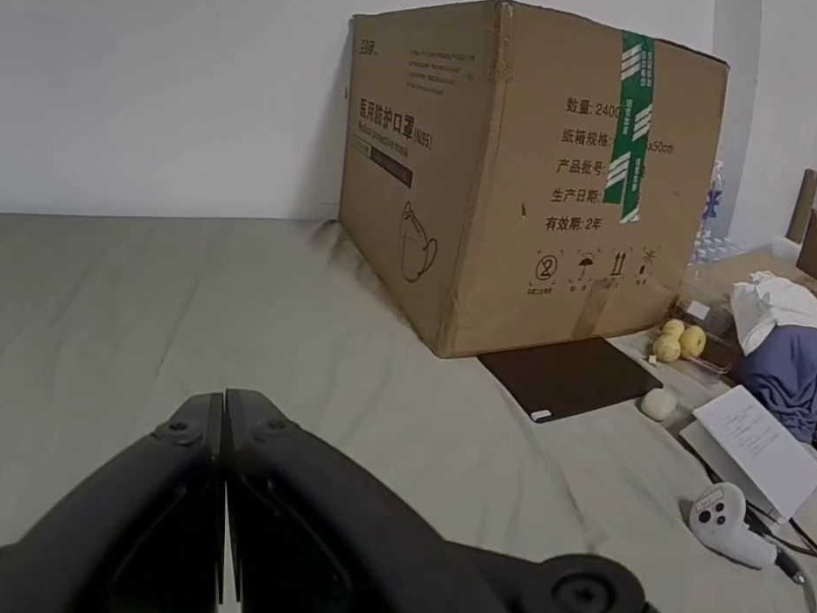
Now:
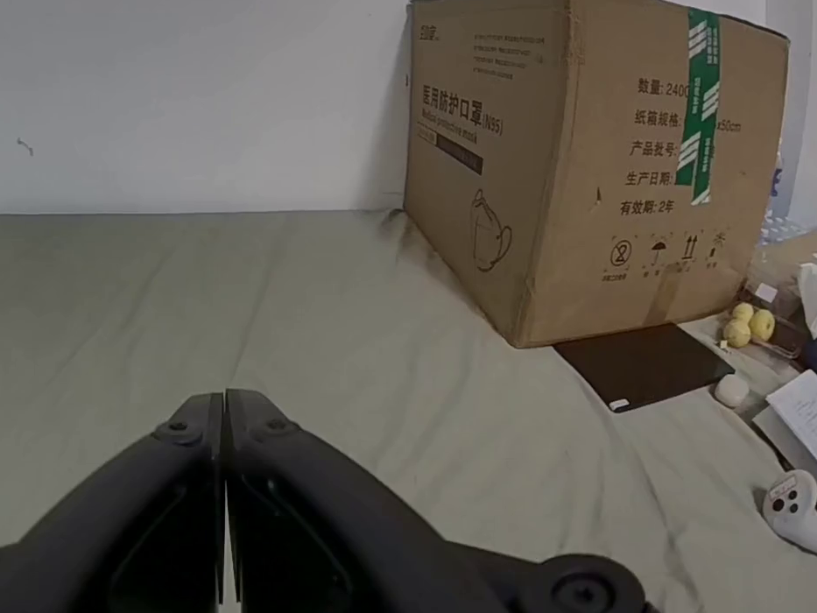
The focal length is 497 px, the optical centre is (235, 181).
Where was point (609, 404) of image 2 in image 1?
[530, 414]
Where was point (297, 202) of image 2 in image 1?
[232, 209]
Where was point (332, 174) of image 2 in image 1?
[270, 184]
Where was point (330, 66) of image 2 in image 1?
[270, 77]
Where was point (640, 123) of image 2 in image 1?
[568, 141]
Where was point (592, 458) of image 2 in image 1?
[510, 466]
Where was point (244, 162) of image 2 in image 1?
[182, 168]
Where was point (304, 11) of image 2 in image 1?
[247, 21]
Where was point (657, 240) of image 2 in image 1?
[584, 256]
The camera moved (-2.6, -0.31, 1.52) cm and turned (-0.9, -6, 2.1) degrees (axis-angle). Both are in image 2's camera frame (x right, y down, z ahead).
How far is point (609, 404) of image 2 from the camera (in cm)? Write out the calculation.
Match in image 1: (530, 414)
Lens distortion: too large to triangulate
Depth ≈ 46.4 cm
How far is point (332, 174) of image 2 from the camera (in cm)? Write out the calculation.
Match in image 1: (270, 184)
Lens distortion: small
Without the rotation = (270, 184) rotated by (0.9, 6, -2.1) degrees = (323, 174)
Shift in x = 323 − 332 = -9 px, too small to triangulate
Depth ≈ 117.9 cm
